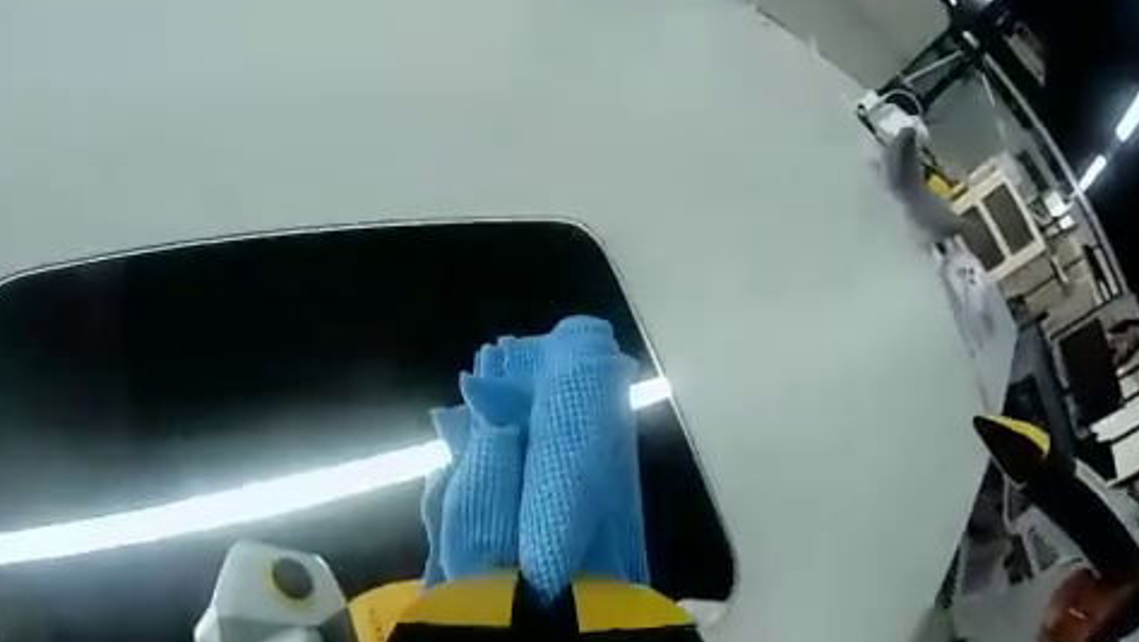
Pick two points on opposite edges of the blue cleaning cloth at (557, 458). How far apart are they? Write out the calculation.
Real span ≈ 5.0 cm
Edges: (450, 465), (635, 454)
Span in pixels = √((635 − 450)² + (465 − 454)²) = 185 px
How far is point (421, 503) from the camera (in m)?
0.131
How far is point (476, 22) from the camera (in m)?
0.255
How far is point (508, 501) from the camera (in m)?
0.128
